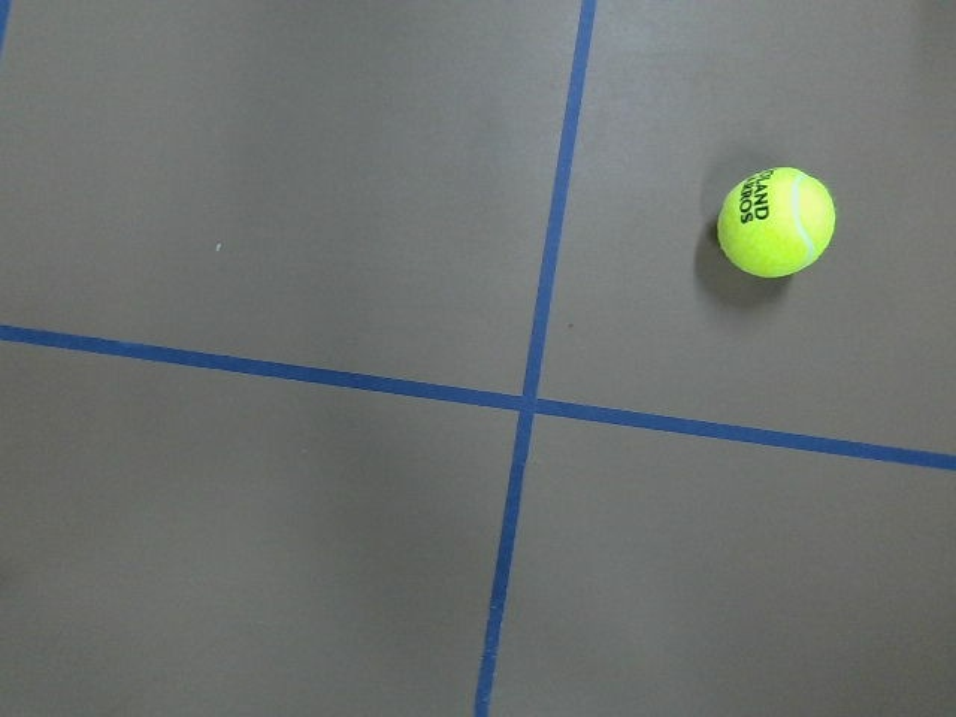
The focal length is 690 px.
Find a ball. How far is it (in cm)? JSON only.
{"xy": [778, 215], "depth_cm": 40.9}
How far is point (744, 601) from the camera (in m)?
0.460
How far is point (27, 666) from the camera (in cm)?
43.8
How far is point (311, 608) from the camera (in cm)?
44.7
